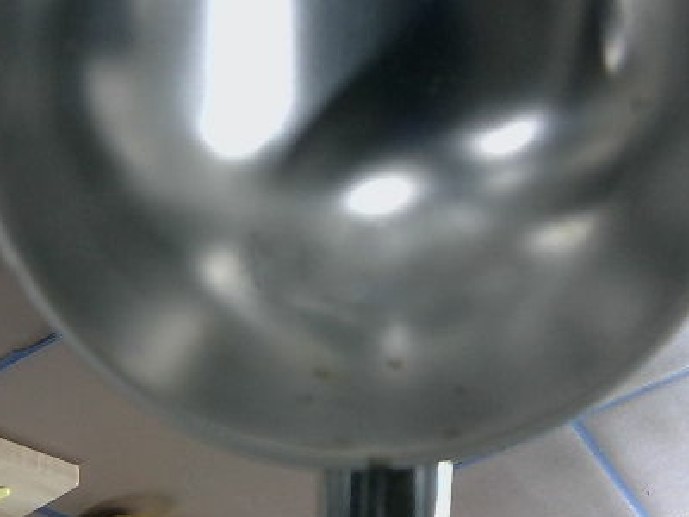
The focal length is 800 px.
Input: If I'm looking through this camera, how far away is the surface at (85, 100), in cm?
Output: 11.0 cm
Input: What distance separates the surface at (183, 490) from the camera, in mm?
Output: 674 mm
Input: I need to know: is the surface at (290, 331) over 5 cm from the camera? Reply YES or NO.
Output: YES
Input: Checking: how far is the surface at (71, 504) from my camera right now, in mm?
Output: 650 mm
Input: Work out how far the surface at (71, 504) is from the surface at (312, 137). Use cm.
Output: 62.2 cm
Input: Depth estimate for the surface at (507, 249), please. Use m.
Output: 0.112 m
